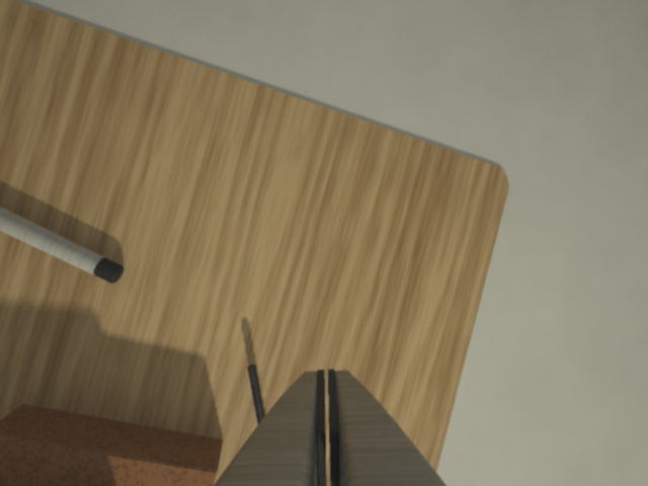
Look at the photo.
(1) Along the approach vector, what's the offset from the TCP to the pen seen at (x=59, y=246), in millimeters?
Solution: 77 mm.
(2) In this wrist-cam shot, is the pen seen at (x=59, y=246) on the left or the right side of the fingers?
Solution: Left.
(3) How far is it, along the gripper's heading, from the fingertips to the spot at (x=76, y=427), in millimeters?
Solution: 65 mm.
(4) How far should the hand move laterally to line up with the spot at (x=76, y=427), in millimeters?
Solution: Left: 120 mm.
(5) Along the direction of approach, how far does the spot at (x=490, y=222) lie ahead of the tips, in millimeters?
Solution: 129 mm.
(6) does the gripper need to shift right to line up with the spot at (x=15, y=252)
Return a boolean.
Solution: False
